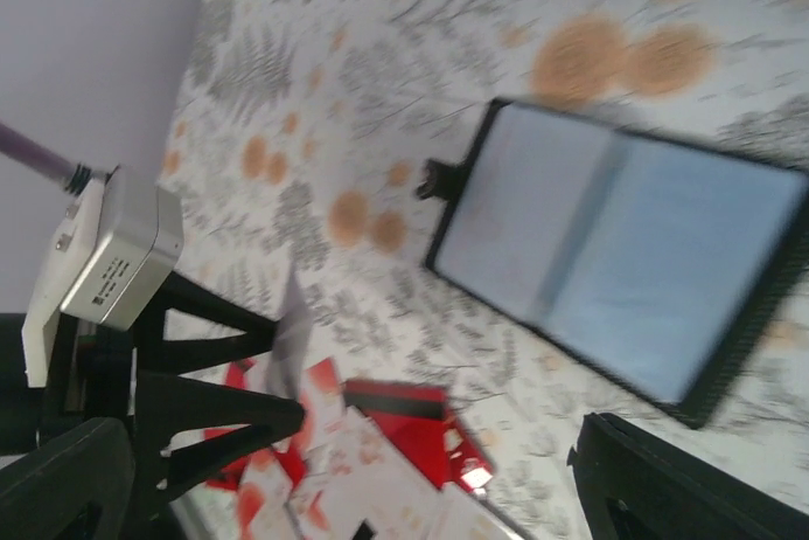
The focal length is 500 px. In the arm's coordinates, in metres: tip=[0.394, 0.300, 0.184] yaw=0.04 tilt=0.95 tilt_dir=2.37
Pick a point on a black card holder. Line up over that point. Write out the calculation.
Black card holder: pixel (804, 236)
Going straight down, the gripper lands at: (638, 396)
Gap right in the picture ≈ 0.060 m
Gap up in the picture ≈ 0.057 m
Picture right, in the arm's axes = (cos(yaw), sin(yaw)) = (cos(0.04), sin(0.04)) = (0.999, 0.040)
Picture up, in the arm's axes = (-sin(yaw), cos(yaw)) = (-0.040, 0.999)
Move = gap right × picture right + gap up × picture up = 0.060 × (0.999, 0.040) + 0.057 × (-0.040, 0.999) = (0.058, 0.059) m
New position = tip + move = (0.394, 0.300) + (0.058, 0.059) = (0.452, 0.359) m
Distance to move = √(0.058² + 0.059²) = 0.083 m
Lined up to begin with (within 0.02 m)? 0.083 ≥ 0.02, so no
